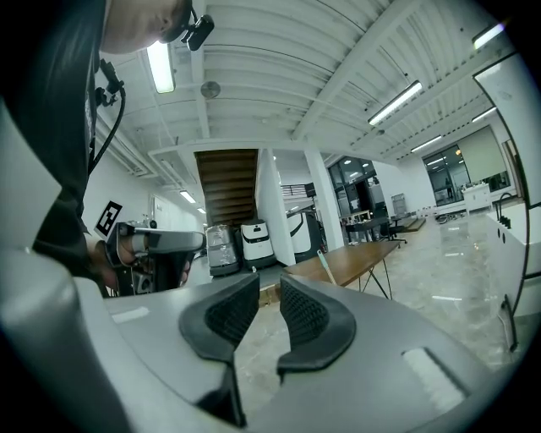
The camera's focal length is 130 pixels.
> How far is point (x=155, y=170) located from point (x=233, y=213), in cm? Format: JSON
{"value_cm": 222.8}
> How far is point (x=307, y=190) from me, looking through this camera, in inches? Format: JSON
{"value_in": 125.9}
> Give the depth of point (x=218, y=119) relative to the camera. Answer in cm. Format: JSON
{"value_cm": 166.8}
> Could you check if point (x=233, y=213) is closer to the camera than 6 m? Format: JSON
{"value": true}
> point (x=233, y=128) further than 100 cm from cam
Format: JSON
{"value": true}
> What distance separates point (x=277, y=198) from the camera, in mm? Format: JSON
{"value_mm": 2215}
